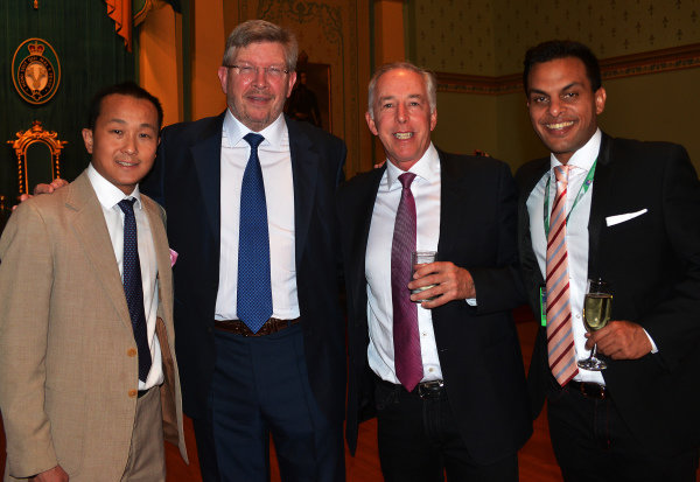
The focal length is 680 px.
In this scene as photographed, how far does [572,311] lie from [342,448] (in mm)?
959

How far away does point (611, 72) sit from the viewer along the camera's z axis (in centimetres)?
971

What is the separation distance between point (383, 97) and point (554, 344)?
96 cm

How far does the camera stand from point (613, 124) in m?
9.66

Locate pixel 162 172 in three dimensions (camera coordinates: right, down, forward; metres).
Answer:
(-0.68, -0.25, 2.47)

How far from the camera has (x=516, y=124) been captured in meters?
11.1

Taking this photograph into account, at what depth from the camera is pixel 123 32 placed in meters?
7.29

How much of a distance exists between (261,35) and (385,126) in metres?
0.57

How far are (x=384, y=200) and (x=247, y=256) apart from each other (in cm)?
49

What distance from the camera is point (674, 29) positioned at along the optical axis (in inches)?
354

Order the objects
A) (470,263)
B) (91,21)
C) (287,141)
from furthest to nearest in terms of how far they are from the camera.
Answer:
(91,21)
(287,141)
(470,263)

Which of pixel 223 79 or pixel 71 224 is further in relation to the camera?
pixel 223 79

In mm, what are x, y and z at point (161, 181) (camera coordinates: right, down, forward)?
(-682, -215, 2463)

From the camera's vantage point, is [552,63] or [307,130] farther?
[307,130]

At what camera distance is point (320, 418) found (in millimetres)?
2324

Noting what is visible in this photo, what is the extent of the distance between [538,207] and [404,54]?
857cm

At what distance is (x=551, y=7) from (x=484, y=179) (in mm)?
9289

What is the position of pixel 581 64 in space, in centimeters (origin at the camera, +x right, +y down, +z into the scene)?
(71, -54, 208)

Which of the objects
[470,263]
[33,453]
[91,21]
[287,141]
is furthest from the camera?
[91,21]

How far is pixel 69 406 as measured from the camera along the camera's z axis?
1.88 meters

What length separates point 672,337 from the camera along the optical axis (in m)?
1.85

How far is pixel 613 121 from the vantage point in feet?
31.7

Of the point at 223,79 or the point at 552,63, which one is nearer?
the point at 552,63
